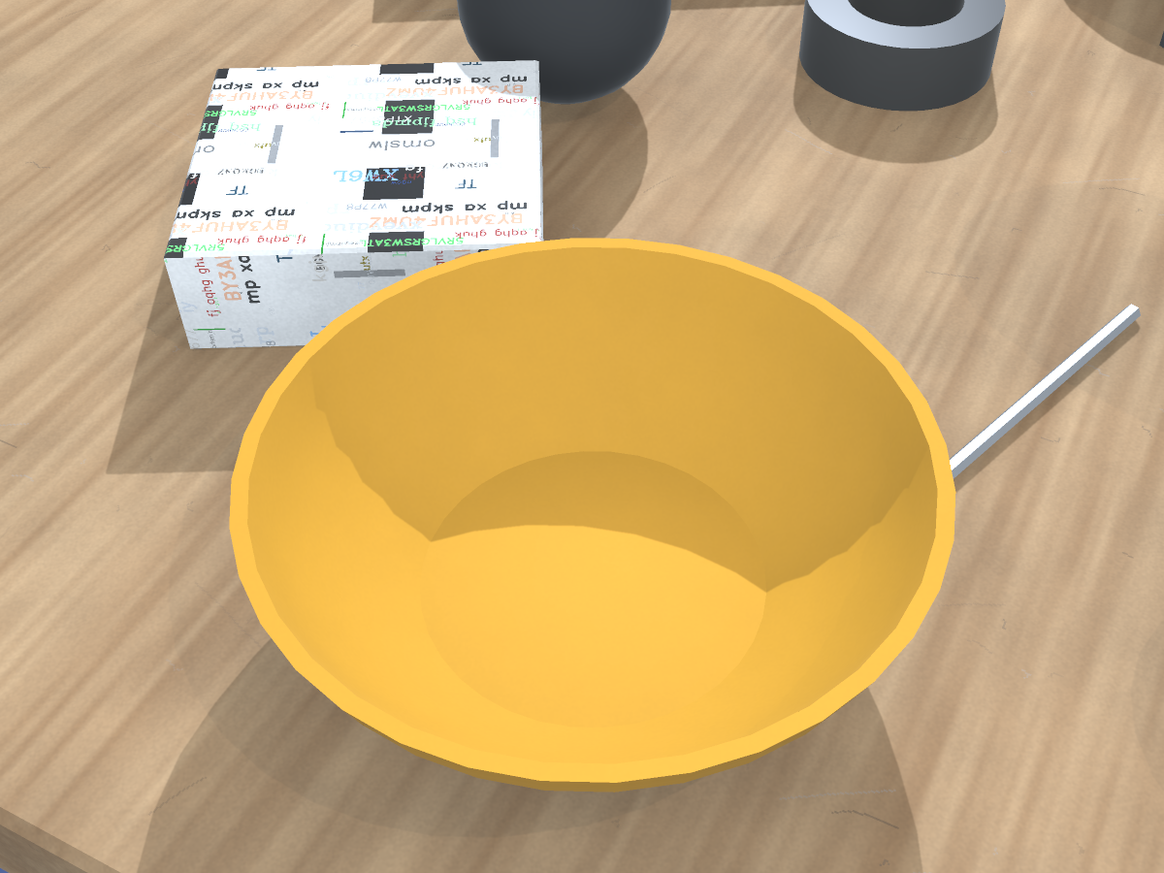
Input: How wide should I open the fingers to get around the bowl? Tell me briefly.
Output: Best guess: 0.121 metres.
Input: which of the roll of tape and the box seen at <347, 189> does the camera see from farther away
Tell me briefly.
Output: The roll of tape, by depth.
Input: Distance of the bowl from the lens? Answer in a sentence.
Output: It's roughly 0.274 metres from the lens.
